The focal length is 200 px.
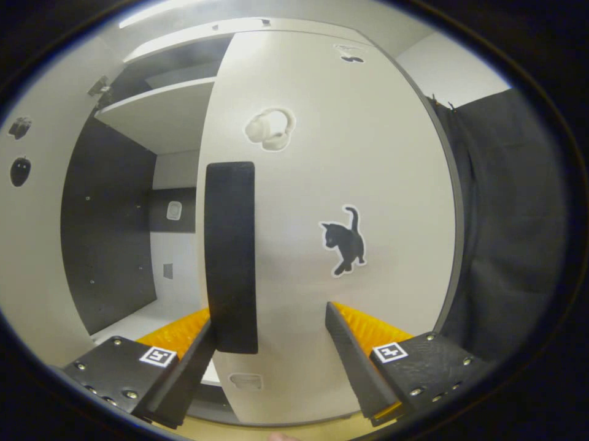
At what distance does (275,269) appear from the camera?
132 millimetres

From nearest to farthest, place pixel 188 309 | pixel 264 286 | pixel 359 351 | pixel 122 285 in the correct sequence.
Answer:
pixel 359 351 < pixel 264 286 < pixel 122 285 < pixel 188 309

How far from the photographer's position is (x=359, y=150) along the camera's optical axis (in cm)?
14.4

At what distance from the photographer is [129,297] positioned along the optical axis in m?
0.25

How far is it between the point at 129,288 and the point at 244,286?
347mm

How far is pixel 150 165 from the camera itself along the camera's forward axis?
1.201ft

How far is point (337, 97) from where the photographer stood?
0.14 m

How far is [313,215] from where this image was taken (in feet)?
0.45

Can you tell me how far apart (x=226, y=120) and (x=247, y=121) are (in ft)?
0.06

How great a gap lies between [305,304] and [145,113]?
39.9cm

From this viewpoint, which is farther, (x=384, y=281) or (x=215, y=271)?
(x=384, y=281)

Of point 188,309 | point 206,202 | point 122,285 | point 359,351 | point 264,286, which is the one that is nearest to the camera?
point 359,351

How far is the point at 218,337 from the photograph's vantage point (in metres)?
0.10

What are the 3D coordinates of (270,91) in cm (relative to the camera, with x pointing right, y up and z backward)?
(-1.7, 12.9, -13.5)

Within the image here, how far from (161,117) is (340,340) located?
43.0cm

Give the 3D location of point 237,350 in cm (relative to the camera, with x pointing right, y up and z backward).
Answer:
(-3.6, -10.1, -10.0)

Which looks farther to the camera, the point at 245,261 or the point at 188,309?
the point at 188,309

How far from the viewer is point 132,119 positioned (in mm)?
211

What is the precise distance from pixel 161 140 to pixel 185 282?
37.7cm

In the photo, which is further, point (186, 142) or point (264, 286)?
point (186, 142)

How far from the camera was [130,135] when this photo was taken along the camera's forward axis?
26.1 cm

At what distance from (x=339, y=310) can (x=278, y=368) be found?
9.1 cm

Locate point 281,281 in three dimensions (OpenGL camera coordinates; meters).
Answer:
(-0.008, -0.049, -0.133)
